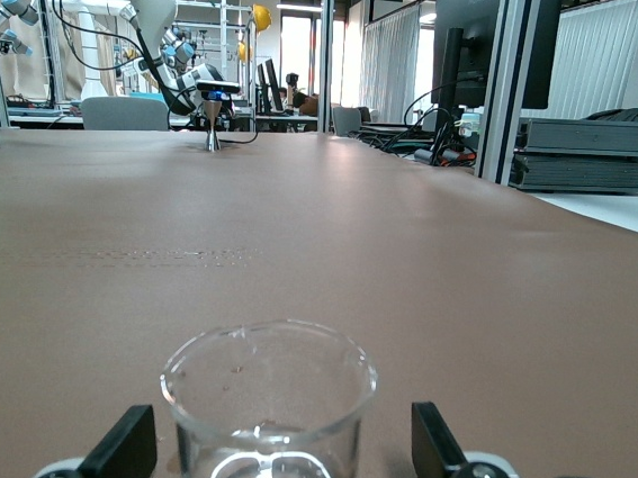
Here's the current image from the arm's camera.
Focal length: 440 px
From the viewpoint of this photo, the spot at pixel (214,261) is 33.9 cm away.
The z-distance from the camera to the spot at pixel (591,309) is 28.0 cm.
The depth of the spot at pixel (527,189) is 77.7 cm.
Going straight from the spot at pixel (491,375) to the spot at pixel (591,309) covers 12.0 cm.
